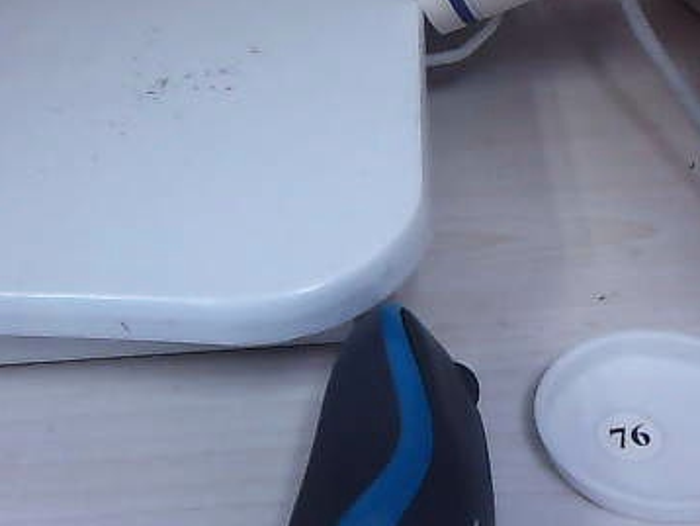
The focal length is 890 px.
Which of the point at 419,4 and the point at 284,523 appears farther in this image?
the point at 419,4

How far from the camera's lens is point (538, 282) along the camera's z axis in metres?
0.304

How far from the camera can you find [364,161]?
282mm

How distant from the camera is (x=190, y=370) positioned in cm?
29.6

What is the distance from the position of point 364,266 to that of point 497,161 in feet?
0.445

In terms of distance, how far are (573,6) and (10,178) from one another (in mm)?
288

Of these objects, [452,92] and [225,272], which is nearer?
[225,272]

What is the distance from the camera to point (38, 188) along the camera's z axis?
0.969ft

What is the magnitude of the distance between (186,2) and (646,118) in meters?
0.201

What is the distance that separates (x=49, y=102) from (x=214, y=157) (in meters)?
0.086

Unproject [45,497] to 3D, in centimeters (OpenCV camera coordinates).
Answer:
(-9.1, 7.0, 26.4)

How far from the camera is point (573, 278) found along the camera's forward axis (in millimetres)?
303

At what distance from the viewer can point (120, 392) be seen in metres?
0.293

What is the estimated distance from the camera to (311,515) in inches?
7.47

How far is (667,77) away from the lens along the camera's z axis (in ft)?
1.157

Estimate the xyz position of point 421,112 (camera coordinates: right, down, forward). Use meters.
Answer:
(0.024, -0.050, 0.300)

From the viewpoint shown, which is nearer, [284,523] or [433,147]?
[284,523]
